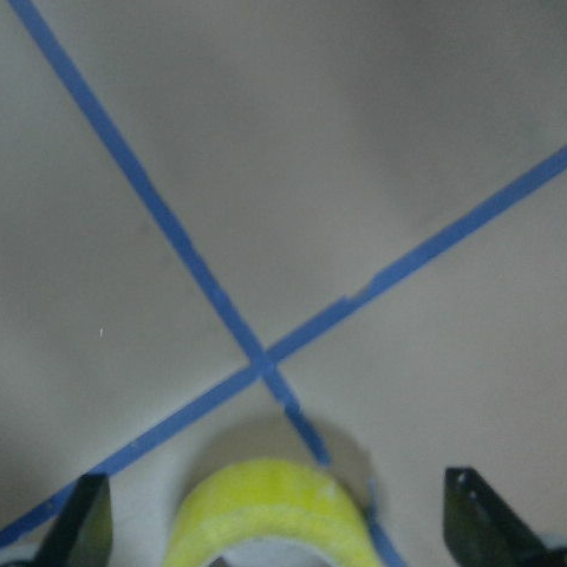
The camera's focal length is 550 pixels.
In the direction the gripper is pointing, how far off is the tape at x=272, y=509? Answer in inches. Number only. 3.3
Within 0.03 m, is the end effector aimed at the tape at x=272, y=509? no
